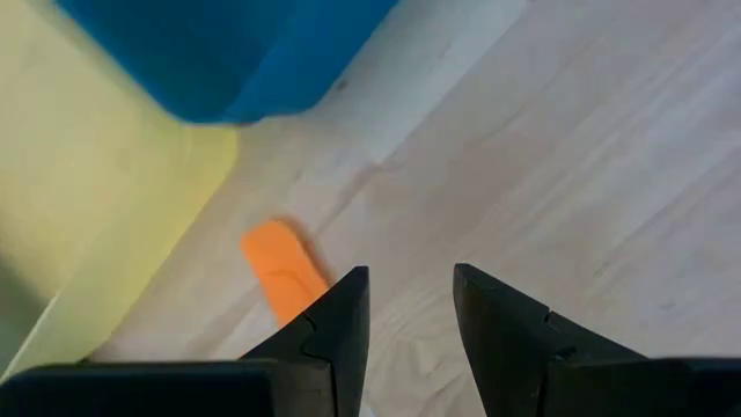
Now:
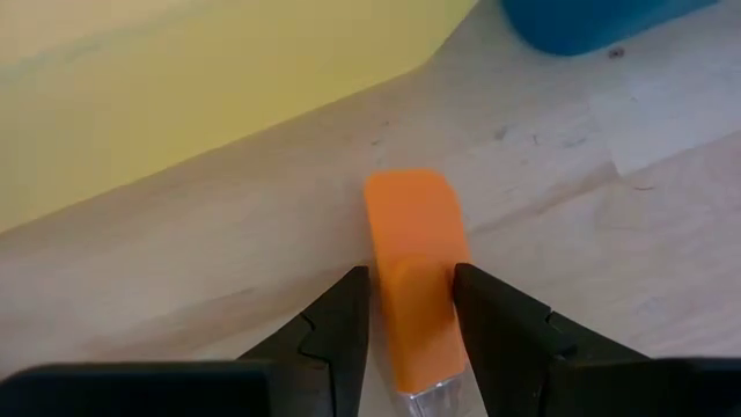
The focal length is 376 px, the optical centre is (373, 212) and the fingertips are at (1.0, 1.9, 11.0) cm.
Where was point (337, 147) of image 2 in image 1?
[222, 224]
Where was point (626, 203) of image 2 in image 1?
[389, 182]
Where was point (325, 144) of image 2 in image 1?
[217, 224]
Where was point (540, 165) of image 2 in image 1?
[328, 183]
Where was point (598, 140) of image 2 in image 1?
[355, 151]
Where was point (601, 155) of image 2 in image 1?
[361, 159]
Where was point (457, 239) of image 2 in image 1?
[298, 255]
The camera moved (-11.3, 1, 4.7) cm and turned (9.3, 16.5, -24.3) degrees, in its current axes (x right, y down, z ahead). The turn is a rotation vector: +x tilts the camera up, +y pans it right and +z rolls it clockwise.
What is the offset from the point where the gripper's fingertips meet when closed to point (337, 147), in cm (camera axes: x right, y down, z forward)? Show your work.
Same point in image 1: (222, 224)
Lens distortion: small
With the camera's turn undone = (222, 224) rotated by (-9.3, -16.5, 24.3) degrees = (74, 191)
Shift in x = 74 - 337 = -263 px
Pixels from centre = 74 - 373 = -299 px
Depth = (focal length × move right - pixels from centre × move ahead) / shift = (376 × (-11.3) - (-299) × 4.7) / (-263) = (-4248.8 - (-1405.3)) / (-263) = -2843.5 / (-263) = 10.8 cm
Right of the camera = (x - centre x) × depth / focal length = (337 - 373) × 10.8 / 376 = -1.0 cm
Down from the camera = (y - centre y) × depth / focal length = (147 - 212) × 10.8 / 376 = -1.9 cm
Offset = (right, down, depth) - fingertips = (-1.0, -1.9, 10.8) - (1.0, 1.9, 11.0) = (-2.0, -3.8, -0.2) cm
Would the fingertips close on that exact spot? no
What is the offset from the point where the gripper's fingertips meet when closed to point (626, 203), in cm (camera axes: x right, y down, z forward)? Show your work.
Same point in image 1: (389, 182)
Lens distortion: small
With the camera's turn undone = (389, 182) rotated by (-9.3, -16.5, 24.3) degrees = (280, 228)
Shift in x = 280 - 626 = -346 px
Pixels from centre = 280 - 373 = -93 px
Depth = (focal length × move right - pixels from centre × move ahead) / shift = (376 × (-11.3) - (-93) × 4.7) / (-346) = (-4248.8 - (-437.1)) / (-346) = -3811.7 / (-346) = 11.0 cm
Right of the camera = (x - centre x) × depth / focal length = (626 - 373) × 11.0 / 376 = 7.4 cm
Down from the camera = (y - centre y) × depth / focal length = (203 - 212) × 11.0 / 376 = -0.3 cm
Offset = (right, down, depth) - fingertips = (7.4, -0.3, 11.0) - (1.0, 1.9, 11.0) = (6.4, -2.2, 0.0) cm
Would the fingertips close on that exact spot? no
